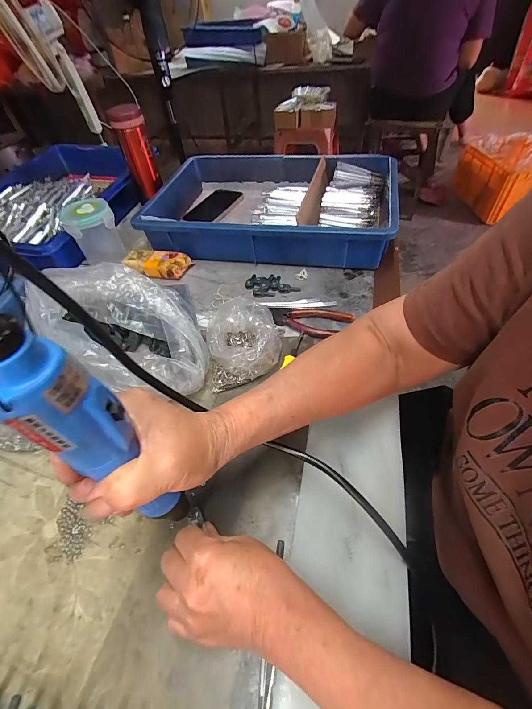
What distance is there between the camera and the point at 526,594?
0.203 meters

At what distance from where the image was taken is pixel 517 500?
216 millimetres

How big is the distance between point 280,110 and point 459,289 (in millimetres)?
1419

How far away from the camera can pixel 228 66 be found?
1475mm

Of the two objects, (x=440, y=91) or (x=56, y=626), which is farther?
(x=440, y=91)

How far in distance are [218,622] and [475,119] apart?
2.758 meters

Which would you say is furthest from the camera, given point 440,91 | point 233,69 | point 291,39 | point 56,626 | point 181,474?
point 233,69

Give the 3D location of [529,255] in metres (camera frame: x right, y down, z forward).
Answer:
(0.158, -0.059, 0.194)

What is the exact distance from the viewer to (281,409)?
25.3 cm

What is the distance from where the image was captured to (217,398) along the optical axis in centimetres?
39.3

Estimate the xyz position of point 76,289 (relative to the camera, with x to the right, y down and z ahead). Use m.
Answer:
(-0.236, -0.081, 0.404)

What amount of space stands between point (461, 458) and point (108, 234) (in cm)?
59.6

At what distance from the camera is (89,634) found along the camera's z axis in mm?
258

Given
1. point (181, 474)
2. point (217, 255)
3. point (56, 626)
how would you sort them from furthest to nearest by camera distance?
point (217, 255) → point (56, 626) → point (181, 474)

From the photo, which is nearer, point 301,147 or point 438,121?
point 438,121

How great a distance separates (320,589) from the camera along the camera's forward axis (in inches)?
10.02

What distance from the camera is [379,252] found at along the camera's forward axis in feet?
1.563

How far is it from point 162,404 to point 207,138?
2284 millimetres

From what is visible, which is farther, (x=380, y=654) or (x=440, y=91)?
(x=440, y=91)

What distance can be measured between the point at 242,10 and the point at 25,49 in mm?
891

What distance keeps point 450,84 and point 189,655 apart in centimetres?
166.1

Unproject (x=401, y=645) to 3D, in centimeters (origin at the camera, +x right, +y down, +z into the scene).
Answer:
(9.4, 20.0, 22.3)

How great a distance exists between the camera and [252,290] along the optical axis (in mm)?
512
